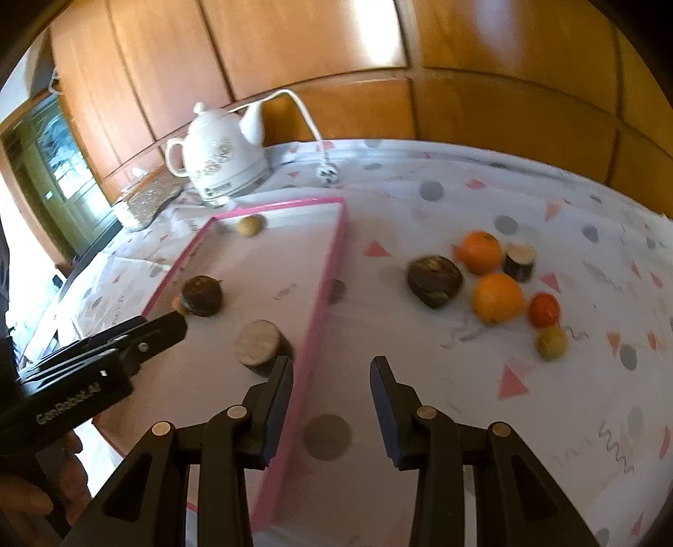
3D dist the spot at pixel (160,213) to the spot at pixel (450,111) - 66.4 centimeters.
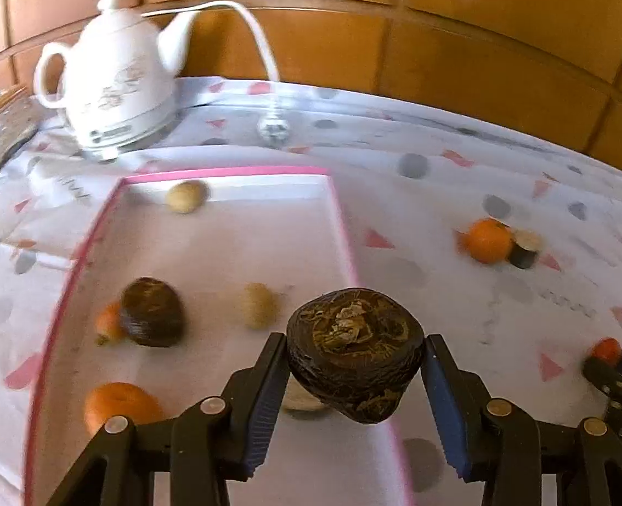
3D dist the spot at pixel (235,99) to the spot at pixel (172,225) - 25.1 centimeters.
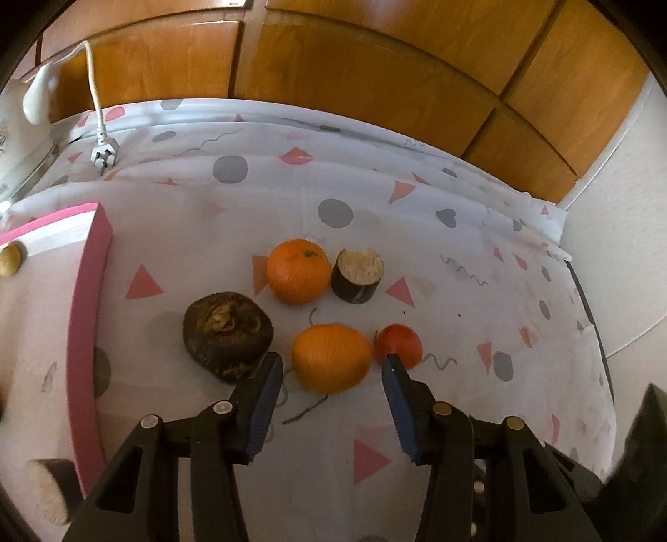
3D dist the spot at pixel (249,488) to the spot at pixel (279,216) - 18.4 centimeters.
